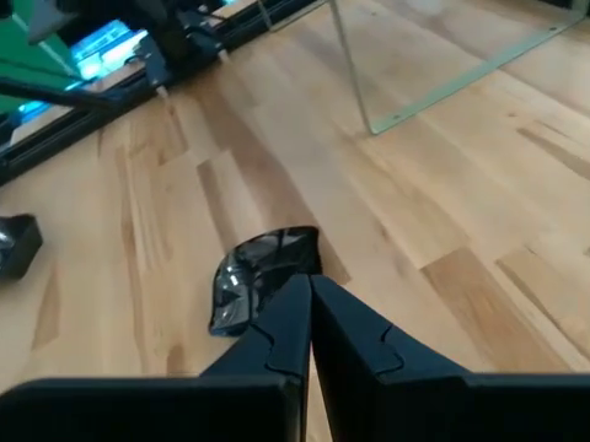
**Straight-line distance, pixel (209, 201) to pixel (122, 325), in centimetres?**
14.6cm.

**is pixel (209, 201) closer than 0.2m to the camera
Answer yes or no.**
No.

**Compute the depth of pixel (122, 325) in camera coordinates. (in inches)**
13.8in.

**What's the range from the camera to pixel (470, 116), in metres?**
0.363m.

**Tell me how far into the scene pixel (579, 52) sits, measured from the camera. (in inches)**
14.4in.

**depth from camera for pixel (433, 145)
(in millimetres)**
357mm.

